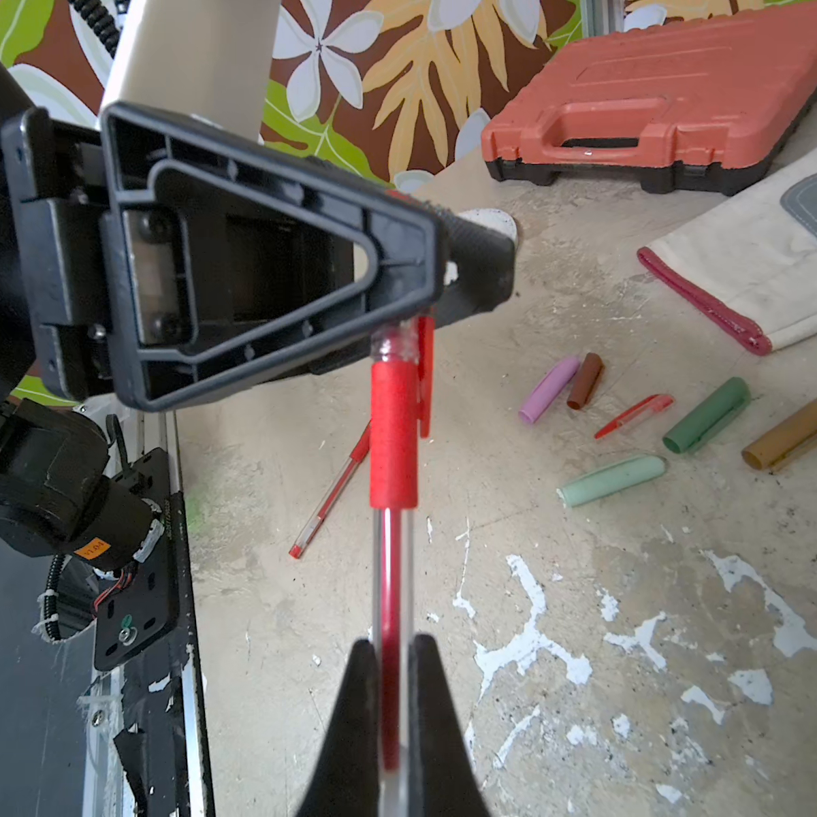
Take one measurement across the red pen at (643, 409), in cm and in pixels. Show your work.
Actual span ≈ 4.5 cm
Opposite edges: (604, 426), (671, 397)
Apparent span = √((671 - 604)² + (426 - 397)²) = 73 px
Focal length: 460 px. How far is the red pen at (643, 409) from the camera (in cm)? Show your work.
Depth = focal length · actual span / apparent span = 460 · 4.5 / 73 = 28.4 cm
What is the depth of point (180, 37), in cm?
12.4
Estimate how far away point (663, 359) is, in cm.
31.7
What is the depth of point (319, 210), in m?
0.095
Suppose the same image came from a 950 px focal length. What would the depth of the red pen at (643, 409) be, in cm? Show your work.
Depth = focal length · actual span / apparent span = 950 · 4.5 / 73 = 58.6 cm
